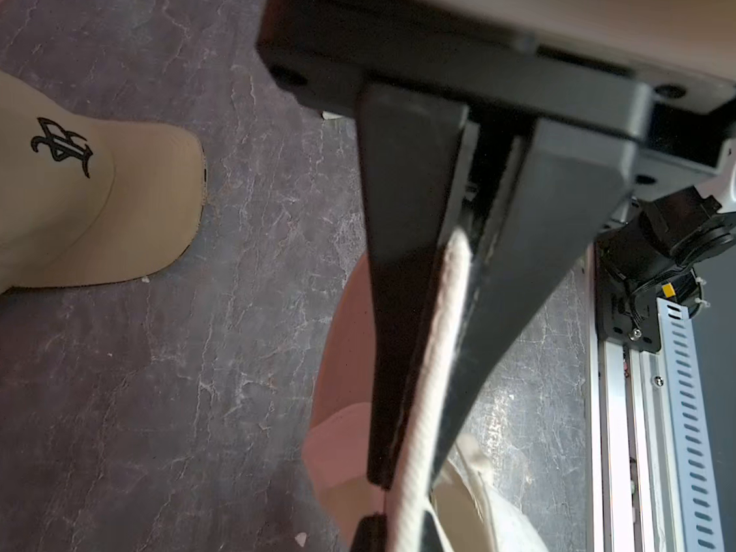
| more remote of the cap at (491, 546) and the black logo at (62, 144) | black logo |
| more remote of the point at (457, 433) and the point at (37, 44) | point at (37, 44) |
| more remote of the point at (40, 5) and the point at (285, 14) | point at (40, 5) |
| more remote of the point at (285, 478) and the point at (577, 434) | point at (577, 434) |
